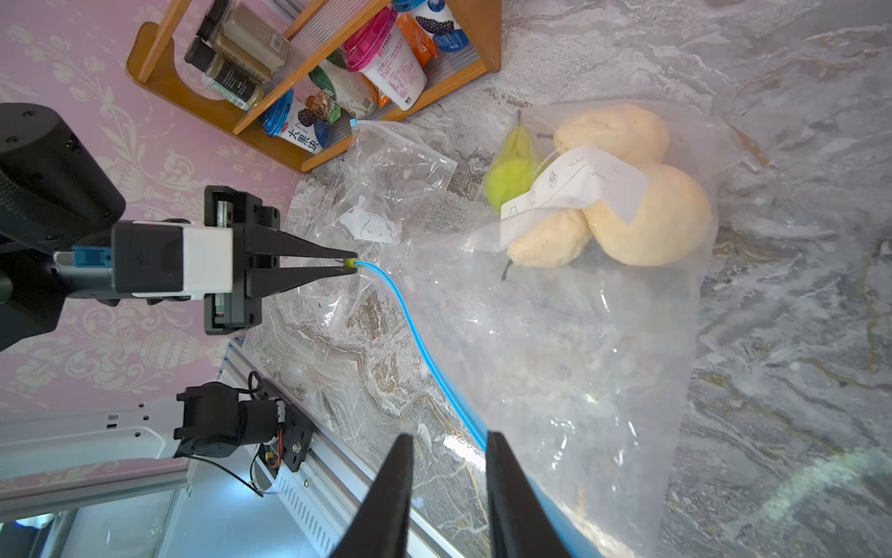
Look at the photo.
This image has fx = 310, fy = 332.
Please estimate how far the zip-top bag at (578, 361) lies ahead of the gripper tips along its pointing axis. around 16.6 cm
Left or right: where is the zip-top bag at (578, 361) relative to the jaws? right
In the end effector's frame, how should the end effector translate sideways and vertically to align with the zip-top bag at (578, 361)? right: 12.1 cm and down: 11.1 cm
